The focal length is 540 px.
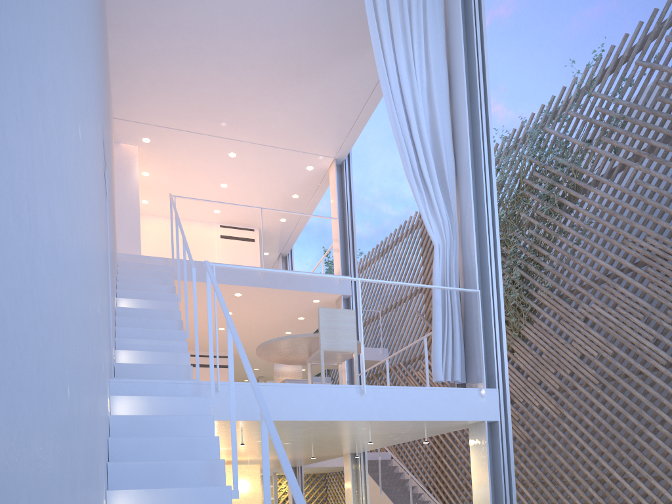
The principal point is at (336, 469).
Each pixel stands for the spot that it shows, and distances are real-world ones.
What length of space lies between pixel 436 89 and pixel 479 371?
1.52 metres

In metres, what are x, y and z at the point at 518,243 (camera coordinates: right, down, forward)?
(1.65, -2.04, 4.88)

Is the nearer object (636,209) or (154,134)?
(636,209)

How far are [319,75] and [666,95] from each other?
7.81ft

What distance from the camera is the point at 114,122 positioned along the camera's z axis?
4011 mm

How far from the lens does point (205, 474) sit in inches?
70.4

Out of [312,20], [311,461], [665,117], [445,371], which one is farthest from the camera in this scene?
[311,461]

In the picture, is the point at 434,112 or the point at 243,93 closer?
the point at 434,112

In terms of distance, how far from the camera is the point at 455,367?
278cm

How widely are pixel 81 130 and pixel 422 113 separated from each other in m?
2.26

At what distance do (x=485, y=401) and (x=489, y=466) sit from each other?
0.33 meters

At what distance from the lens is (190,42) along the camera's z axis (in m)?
3.35

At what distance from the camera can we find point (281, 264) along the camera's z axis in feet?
20.7

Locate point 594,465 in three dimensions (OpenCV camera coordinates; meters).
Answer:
(2.01, -0.03, 4.21)

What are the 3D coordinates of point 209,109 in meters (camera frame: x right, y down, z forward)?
(-0.92, -2.61, 3.93)

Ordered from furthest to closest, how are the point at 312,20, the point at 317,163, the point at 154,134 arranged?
the point at 317,163 → the point at 154,134 → the point at 312,20

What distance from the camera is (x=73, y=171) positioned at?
0.95 metres

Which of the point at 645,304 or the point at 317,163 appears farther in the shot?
the point at 317,163

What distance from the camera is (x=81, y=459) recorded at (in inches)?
36.2

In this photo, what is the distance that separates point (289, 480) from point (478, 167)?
2.52m

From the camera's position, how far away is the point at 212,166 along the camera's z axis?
4.60 meters

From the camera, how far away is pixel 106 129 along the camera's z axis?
8.59 feet

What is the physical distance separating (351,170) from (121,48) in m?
1.93
